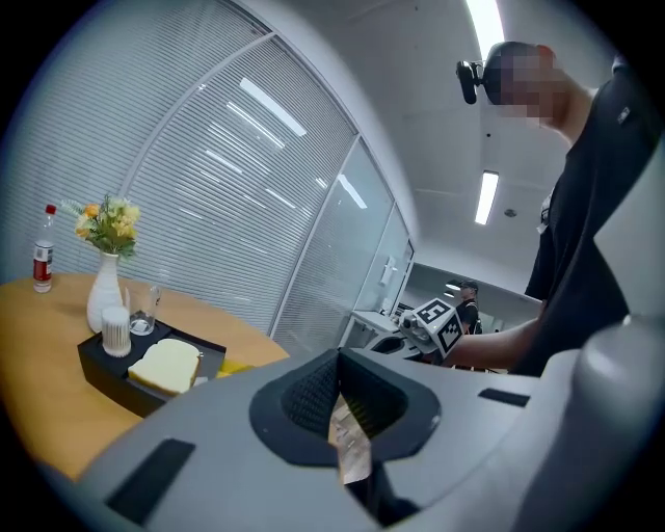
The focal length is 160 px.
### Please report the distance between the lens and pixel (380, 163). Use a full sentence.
From where the picture was taken, pixel (380, 163) is about 1.625 m away.

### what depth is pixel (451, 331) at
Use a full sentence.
Pixel (451, 331) is at a depth of 0.210 m.

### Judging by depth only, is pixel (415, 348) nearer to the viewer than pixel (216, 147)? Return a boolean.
true

